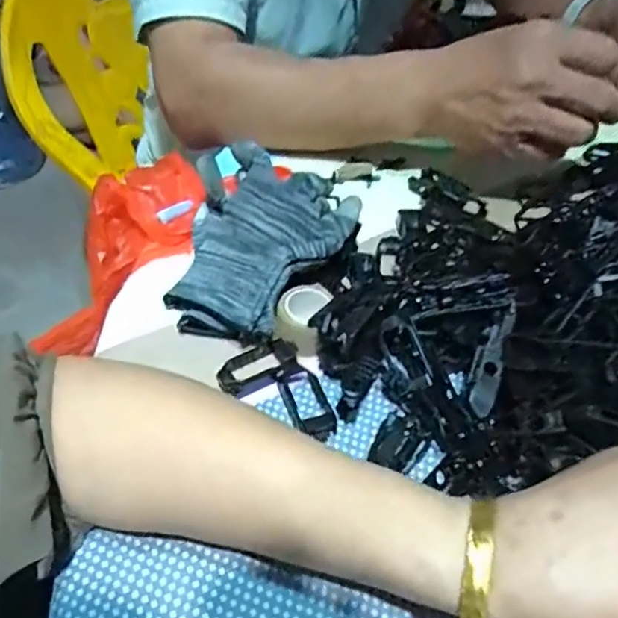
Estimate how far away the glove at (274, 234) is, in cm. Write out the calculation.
Edges: (313, 174), (209, 334)
Real size ≈ 12.6 cm
Apparent size = √((313 - 209)² + (334 - 174)²) = 191 px
Focal length ≈ 580 px
Depth = focal length · real size / apparent size = 580 · 12.6 / 191 = 38.3 cm
